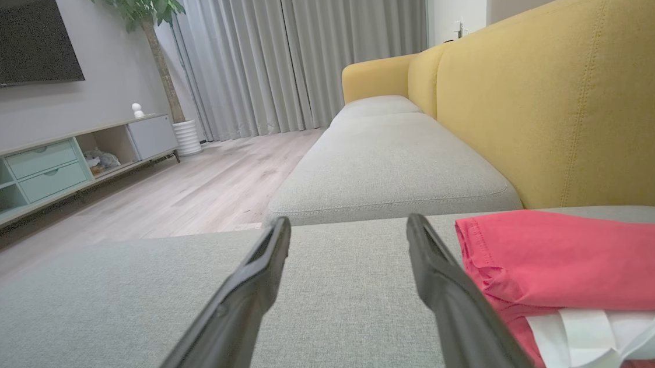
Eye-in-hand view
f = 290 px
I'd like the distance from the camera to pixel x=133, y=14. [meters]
2.87 meters.

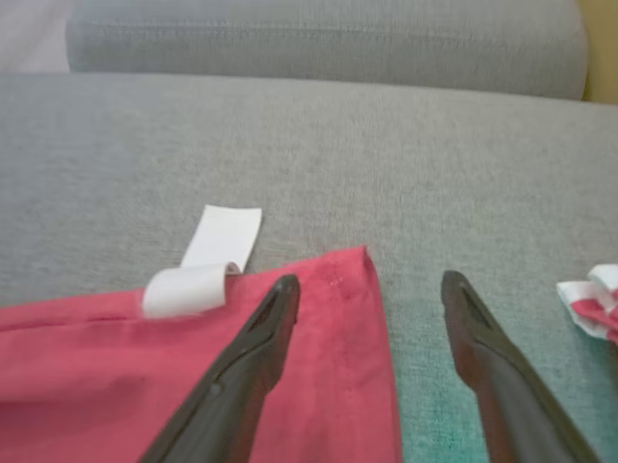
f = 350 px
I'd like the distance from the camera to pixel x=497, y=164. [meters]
0.17 meters.

